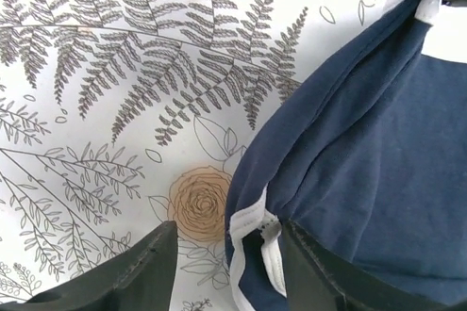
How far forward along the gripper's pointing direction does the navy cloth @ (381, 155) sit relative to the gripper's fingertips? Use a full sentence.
Counting only the direction the gripper points, the navy cloth @ (381, 155) is ahead of the jaw tips by 0.041 metres.
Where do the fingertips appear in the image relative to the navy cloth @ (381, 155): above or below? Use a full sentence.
In the image, the fingertips are below the navy cloth @ (381, 155).
